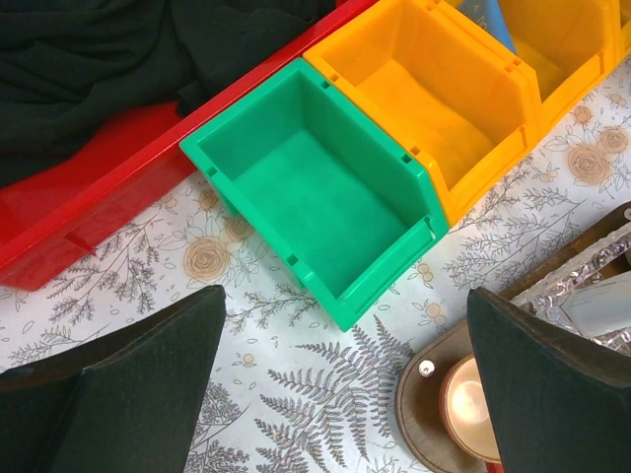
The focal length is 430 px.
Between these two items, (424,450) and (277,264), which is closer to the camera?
(424,450)

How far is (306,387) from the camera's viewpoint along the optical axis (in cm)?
33.3

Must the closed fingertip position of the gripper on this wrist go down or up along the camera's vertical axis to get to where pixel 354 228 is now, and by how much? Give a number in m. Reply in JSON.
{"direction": "up", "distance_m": 0.028}

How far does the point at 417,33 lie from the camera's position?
380 mm

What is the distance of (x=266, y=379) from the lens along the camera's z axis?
33.7 centimetres

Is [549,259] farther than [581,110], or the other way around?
[581,110]

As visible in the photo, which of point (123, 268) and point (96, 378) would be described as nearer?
point (96, 378)

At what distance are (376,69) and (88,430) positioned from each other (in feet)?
1.36

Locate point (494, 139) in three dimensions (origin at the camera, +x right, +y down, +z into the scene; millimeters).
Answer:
(169, -92, 387)

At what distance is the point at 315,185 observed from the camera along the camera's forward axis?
387 mm

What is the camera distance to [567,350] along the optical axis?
0.277 feet

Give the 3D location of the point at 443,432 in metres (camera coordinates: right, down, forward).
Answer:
(0.091, 0.139, 0.292)

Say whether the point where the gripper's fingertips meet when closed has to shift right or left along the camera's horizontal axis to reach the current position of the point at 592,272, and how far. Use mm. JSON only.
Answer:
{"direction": "right", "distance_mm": 158}

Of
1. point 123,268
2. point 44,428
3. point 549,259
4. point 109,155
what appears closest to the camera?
point 44,428

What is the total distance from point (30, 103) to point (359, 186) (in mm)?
286

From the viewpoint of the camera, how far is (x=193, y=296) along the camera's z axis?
13.3 centimetres

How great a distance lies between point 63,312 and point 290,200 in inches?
8.20

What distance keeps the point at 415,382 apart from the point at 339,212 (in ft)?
0.51

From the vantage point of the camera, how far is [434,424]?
0.963 ft

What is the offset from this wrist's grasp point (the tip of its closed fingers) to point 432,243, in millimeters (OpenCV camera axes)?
(83, -14, 185)

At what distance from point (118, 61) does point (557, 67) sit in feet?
1.38

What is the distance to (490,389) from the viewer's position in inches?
4.77

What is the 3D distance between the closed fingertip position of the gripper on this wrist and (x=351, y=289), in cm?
16.6

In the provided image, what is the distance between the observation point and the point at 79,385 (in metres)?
0.07

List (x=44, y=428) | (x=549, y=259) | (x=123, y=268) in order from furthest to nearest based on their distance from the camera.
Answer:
(x=123, y=268) → (x=549, y=259) → (x=44, y=428)

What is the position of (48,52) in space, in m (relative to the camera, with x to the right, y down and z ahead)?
(-0.214, -0.149, 0.361)

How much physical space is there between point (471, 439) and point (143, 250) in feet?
0.97
